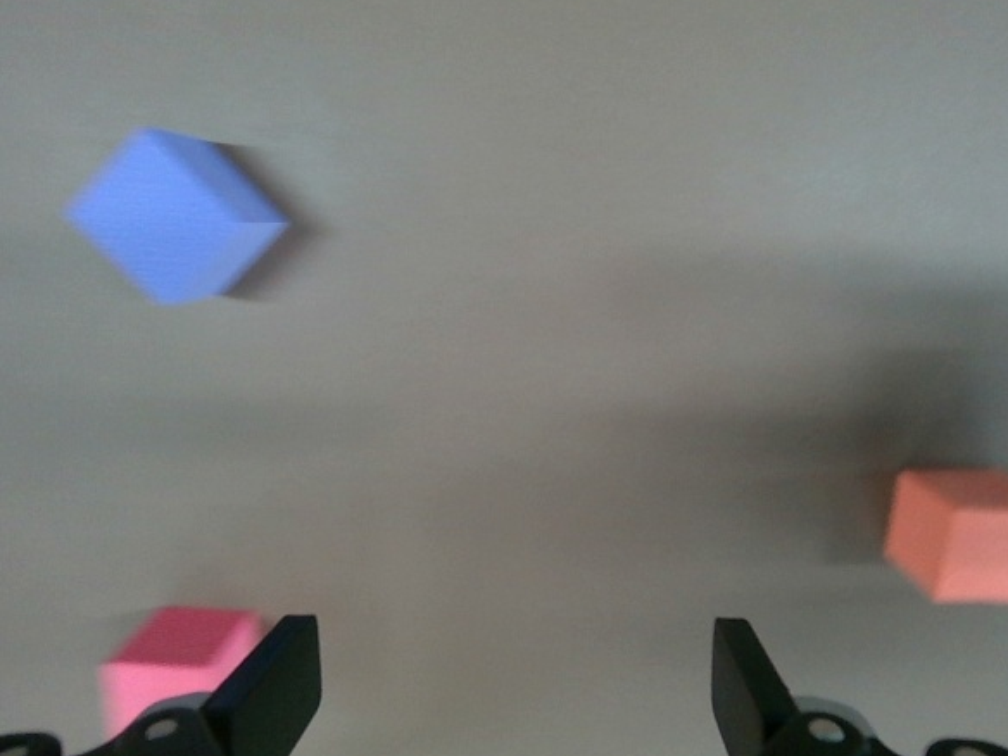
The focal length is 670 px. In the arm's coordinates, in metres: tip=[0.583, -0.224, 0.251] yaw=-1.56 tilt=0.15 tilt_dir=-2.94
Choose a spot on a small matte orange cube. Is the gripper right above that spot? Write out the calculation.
Small matte orange cube: pixel (972, 534)
Going straight down, the gripper lands at: (528, 409)
Gap right in the image ≈ 0.250 m
Gap up in the image ≈ -0.065 m
Image right, in the arm's axes = (cos(yaw), sin(yaw)) = (cos(-1.56), sin(-1.56)) = (0.011, -1.000)
Image up, in the arm's axes = (-sin(yaw), cos(yaw)) = (1.000, 0.011)
Move = gap right × image right + gap up × image up = 0.250 × (0.011, -1.000) + (-0.065) × (1.000, 0.011) = (-0.062, -0.251) m
Goal = tip + move = (0.583, -0.224) + (-0.062, -0.251) = (0.521, -0.475) m
Length of the move = √((-0.062)² + (-0.251)²) = 0.259 m
Lined up (within 0.02 m)? 0.259 ≥ 0.02, so no
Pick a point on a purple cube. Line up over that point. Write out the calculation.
Purple cube: pixel (175, 214)
Going straight down, the gripper lands at: (528, 409)
Gap right in the image ≈ -0.167 m
Gap up in the image ≈ 0.116 m
Image right, in the arm's axes = (cos(yaw), sin(yaw)) = (cos(-1.56), sin(-1.56)) = (0.011, -1.000)
Image up, in the arm's axes = (-sin(yaw), cos(yaw)) = (1.000, 0.011)
Move = gap right × image right + gap up × image up = -0.167 × (0.011, -1.000) + 0.116 × (1.000, 0.011) = (0.114, 0.168) m
Goal = tip + move = (0.583, -0.224) + (0.114, 0.168) = (0.697, -0.056) m
Length of the move = √(0.114² + 0.168²) = 0.203 m
Lined up already (within 0.02 m)? 0.203 ≥ 0.02, so no
